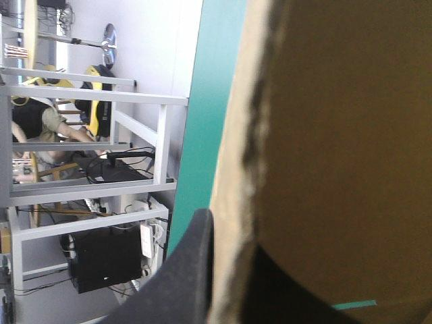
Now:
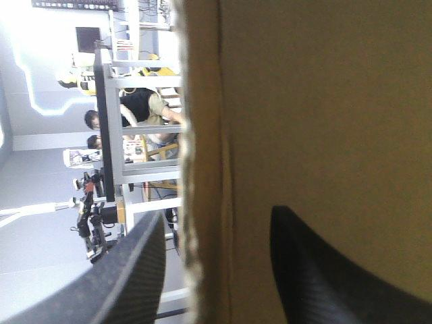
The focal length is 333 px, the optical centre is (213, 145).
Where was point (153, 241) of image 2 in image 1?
on the gripper
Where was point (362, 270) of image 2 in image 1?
on the gripper
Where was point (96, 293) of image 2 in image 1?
on the gripper
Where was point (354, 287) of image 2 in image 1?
on the gripper
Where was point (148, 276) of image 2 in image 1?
on the gripper
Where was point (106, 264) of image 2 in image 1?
on the gripper
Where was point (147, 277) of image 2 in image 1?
on the gripper
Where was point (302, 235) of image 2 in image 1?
on the gripper
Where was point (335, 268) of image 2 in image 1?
on the gripper
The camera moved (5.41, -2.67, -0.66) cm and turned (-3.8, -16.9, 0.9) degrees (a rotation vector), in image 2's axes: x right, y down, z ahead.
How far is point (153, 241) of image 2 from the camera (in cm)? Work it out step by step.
Same point in image 1: it moves with the camera, so can't triangulate
Depth ~ 10.0 cm
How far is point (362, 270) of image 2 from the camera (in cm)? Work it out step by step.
Same point in image 1: it moves with the camera, so can't triangulate
Depth ~ 7.7 cm
